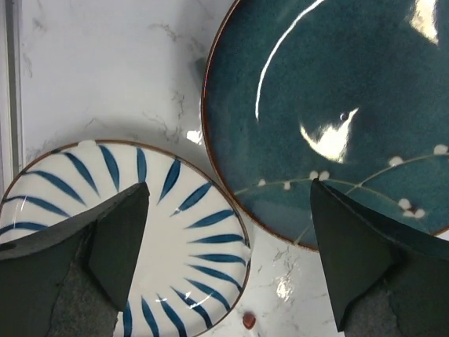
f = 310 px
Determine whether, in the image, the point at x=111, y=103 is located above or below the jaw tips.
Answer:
The point at x=111, y=103 appears above the jaw tips in the image.
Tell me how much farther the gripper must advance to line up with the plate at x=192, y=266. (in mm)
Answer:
Something like 10 mm.
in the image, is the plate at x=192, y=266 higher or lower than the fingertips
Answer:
In the image, the plate at x=192, y=266 appears lower than the fingertips.
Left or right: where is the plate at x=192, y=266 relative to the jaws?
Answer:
Left, that's it.
